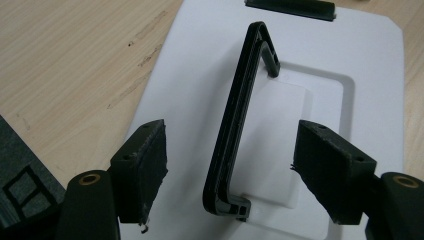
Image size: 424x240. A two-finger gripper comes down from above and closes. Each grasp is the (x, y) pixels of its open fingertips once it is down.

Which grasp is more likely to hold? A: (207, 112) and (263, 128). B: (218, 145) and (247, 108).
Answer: A

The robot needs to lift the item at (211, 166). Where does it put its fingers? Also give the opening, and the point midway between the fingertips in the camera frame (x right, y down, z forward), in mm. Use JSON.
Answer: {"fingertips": [[208, 114], [262, 127]], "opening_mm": 34, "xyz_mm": [14, 0, 132]}

